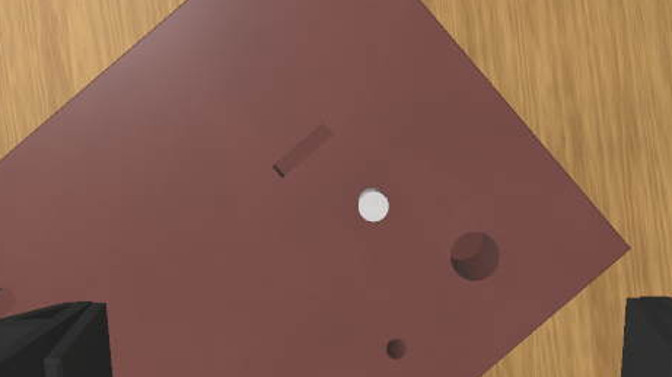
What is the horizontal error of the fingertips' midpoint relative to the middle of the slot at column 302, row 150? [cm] Approximately 3.0 centimeters
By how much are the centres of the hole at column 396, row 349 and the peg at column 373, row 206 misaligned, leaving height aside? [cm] Approximately 4.1 centimeters
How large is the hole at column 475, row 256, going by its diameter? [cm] Approximately 1.4 centimeters
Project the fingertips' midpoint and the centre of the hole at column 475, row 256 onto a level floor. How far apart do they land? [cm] Approximately 3.1 centimeters
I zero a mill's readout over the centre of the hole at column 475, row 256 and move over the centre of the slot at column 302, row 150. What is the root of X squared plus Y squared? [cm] Approximately 5.6 centimeters
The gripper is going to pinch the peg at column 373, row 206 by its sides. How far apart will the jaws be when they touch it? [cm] Approximately 0.8 centimeters
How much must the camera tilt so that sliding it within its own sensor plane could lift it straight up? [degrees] Approximately 83 degrees
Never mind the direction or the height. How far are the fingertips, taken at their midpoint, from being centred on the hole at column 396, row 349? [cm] Approximately 3.1 centimeters
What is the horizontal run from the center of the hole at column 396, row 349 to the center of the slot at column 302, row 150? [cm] Approximately 6.1 centimeters
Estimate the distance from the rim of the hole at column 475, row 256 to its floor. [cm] Approximately 2.7 centimeters
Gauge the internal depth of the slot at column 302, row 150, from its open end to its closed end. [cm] Approximately 0.7 centimeters
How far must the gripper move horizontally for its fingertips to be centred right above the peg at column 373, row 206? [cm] Approximately 1.2 centimeters
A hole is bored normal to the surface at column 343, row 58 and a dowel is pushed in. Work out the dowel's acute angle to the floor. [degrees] Approximately 90 degrees
